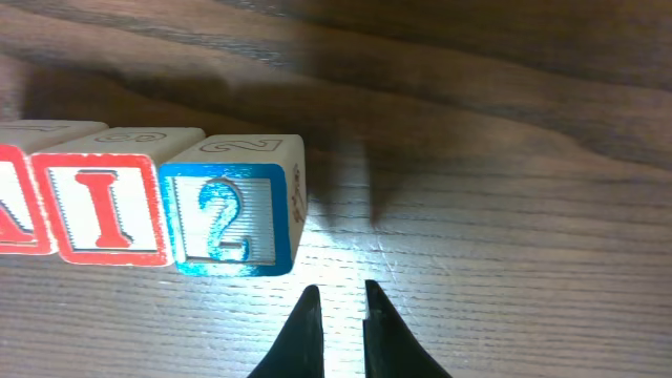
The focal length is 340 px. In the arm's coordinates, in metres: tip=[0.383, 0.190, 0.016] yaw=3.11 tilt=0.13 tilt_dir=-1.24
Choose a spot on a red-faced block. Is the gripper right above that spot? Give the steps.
Red-faced block: at (26, 135)
Going straight down, the gripper lands at: (336, 266)
Gap right in the picture ≈ -0.076 m
Gap up in the picture ≈ 0.049 m
Picture right, in the arm's axes = (cos(yaw), sin(yaw)) = (cos(3.11), sin(3.11)) = (-1.000, 0.032)
Picture up, in the arm's axes = (-sin(yaw), cos(yaw)) = (-0.032, -1.000)
Move = gap right · picture right + gap up · picture up = -0.076 · (-1.000, 0.032) + 0.049 · (-0.032, -1.000) = (0.074, -0.051) m
Target = tip + move = (0.383, 0.190) + (0.074, -0.051) = (0.457, 0.139) m
Length of the move = √(0.074² + (-0.051)²) = 0.090 m
Lined up (within 0.02 m)? 0.090 ≥ 0.02, so no
